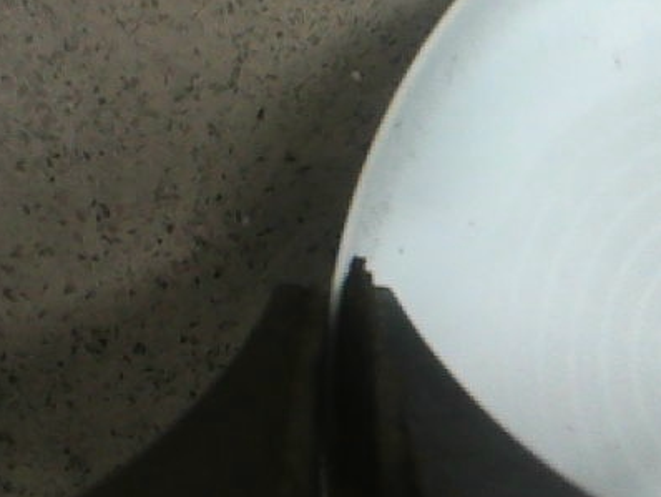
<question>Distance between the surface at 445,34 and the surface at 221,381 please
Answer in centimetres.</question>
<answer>Approx. 9.7cm</answer>
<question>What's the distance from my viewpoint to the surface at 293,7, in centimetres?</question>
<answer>Approx. 21.6cm</answer>
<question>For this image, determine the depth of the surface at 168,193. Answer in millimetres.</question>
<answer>Approx. 197mm</answer>
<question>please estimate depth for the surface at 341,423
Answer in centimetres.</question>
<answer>Approx. 11.2cm</answer>
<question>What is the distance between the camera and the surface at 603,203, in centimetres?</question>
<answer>Approx. 17.5cm</answer>
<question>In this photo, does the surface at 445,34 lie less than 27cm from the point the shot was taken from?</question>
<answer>Yes</answer>
